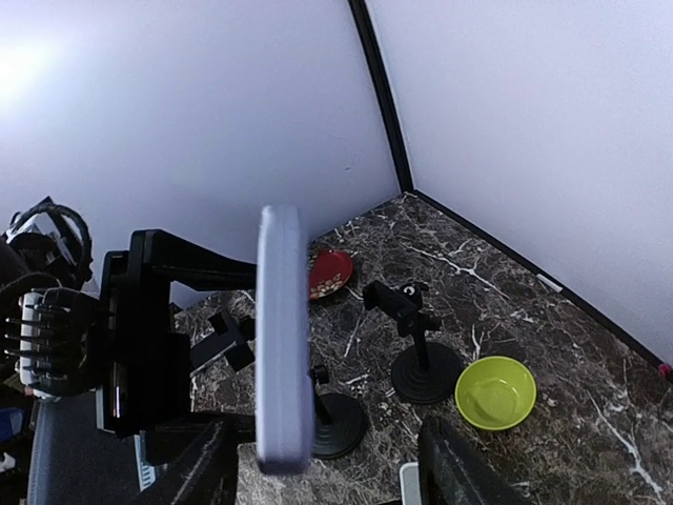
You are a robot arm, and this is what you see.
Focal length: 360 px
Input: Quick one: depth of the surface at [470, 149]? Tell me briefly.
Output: 676 mm or so.
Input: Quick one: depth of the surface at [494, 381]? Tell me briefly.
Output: 468 mm or so.
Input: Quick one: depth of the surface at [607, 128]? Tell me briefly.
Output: 361 mm or so.
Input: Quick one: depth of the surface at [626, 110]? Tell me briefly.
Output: 319 mm or so.
